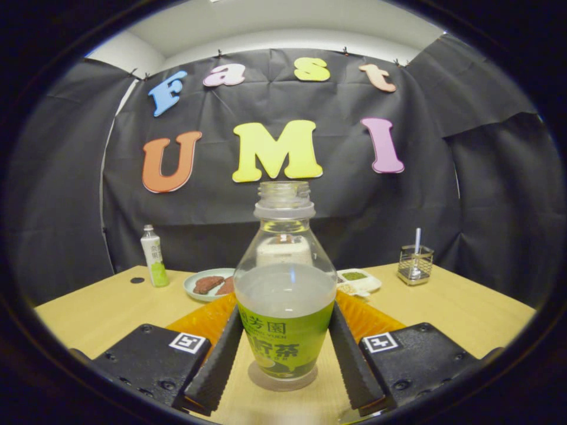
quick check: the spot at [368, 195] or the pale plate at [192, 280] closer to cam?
the pale plate at [192, 280]
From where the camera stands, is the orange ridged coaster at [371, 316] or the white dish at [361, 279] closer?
the orange ridged coaster
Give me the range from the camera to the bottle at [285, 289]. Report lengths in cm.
around 8.9 centimetres
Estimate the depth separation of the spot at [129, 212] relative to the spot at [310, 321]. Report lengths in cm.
around 56.8 centimetres
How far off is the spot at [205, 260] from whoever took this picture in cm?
around 67.6 centimetres
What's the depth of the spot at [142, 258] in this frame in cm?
around 66.7 centimetres
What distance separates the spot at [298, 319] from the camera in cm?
around 8.5 centimetres
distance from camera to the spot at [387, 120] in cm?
around 68.0 centimetres
